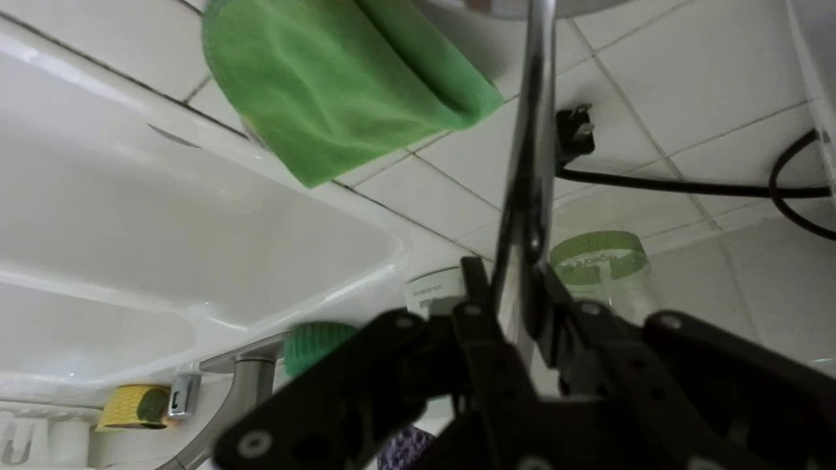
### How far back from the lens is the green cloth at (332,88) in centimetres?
20cm

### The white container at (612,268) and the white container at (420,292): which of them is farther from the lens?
The white container at (420,292)

